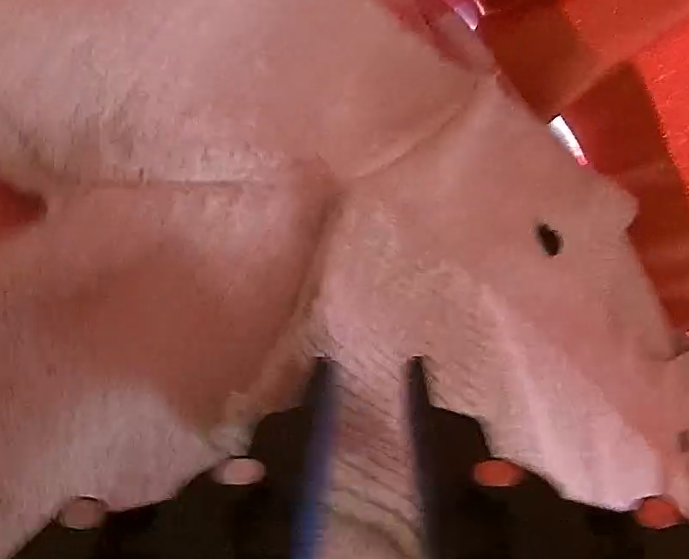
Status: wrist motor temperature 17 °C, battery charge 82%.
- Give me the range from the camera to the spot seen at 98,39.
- ~13.2 centimetres
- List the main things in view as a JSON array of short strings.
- ["pale pinkish creased material", "red material", "black gripper with two fingers", "small dark spot"]
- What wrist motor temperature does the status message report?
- The wrist motor temperature is reported as 17 °C.
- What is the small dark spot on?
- the pale pinkish, creased material
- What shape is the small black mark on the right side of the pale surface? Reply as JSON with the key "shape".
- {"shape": "oval"}
